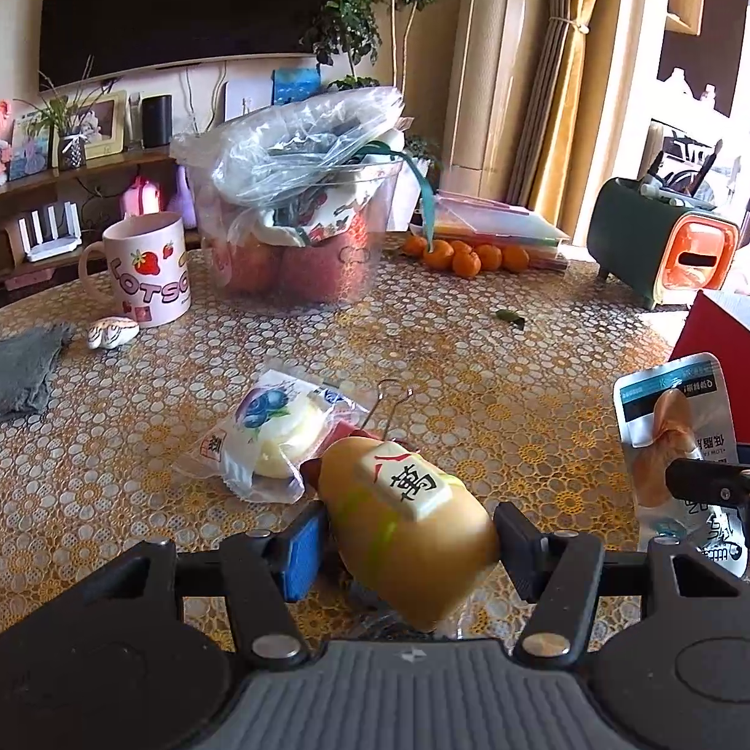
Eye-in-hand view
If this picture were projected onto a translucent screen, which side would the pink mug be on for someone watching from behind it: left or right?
Right

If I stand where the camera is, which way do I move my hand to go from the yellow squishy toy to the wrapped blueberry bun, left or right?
Left

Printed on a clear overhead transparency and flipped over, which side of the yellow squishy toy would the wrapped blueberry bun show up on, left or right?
Right

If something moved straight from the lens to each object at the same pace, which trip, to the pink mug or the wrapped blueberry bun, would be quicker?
The wrapped blueberry bun

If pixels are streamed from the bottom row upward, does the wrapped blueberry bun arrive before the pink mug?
Yes

